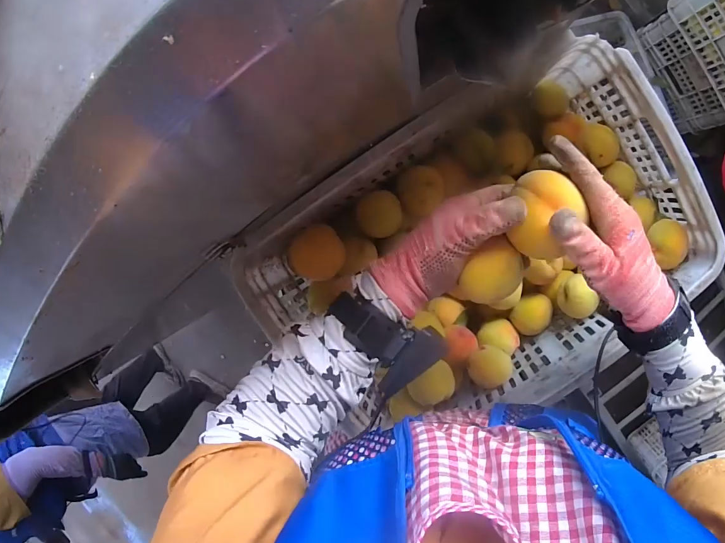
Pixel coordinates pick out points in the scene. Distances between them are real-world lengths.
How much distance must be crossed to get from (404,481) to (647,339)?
22.6 centimetres

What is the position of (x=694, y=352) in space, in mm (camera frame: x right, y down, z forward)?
(271, 78, 231)

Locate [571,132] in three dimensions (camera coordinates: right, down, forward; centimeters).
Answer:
(29.1, -19.9, 46.6)

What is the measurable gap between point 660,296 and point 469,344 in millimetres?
298

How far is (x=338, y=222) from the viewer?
525 millimetres

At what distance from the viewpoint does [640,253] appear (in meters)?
0.236

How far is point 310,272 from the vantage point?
523 mm

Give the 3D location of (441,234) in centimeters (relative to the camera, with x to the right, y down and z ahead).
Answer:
(6.2, -2.9, 29.6)

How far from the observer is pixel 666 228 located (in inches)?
15.27

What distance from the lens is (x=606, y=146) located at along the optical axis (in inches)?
16.73

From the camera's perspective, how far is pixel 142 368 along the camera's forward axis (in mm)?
1425

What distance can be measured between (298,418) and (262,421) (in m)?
0.031

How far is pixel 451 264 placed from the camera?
303 millimetres

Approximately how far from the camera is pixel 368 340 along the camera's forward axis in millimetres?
318

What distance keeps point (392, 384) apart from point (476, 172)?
0.321 meters

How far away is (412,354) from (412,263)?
0.086 meters

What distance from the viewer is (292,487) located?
24.0cm

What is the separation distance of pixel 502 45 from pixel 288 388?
0.341 meters
